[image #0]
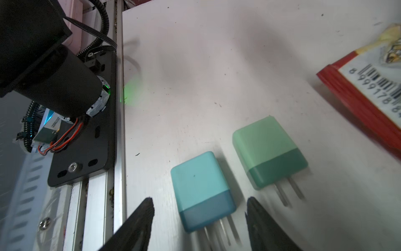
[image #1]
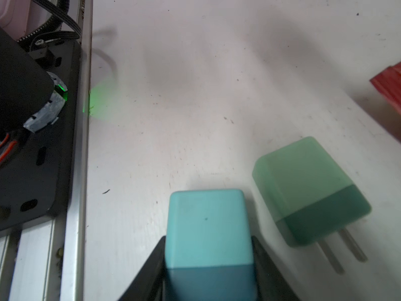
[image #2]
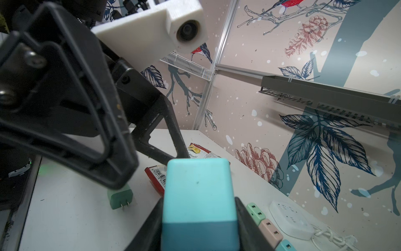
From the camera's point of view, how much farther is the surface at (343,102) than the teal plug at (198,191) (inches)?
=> approx. 12.1in
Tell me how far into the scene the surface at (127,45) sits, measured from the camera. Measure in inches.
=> approx. 4.7in
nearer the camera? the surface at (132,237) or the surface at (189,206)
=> the surface at (189,206)
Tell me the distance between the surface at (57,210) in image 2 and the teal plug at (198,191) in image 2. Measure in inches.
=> approx. 13.4in
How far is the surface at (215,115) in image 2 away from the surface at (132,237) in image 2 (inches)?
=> approx. 29.6in
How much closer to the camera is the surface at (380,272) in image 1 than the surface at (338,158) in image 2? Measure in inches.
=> 16.7in
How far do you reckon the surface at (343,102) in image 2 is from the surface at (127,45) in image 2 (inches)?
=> approx. 20.9in
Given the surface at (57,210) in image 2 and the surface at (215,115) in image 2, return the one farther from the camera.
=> the surface at (215,115) in image 2
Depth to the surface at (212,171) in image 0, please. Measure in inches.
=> approx. 4.4in
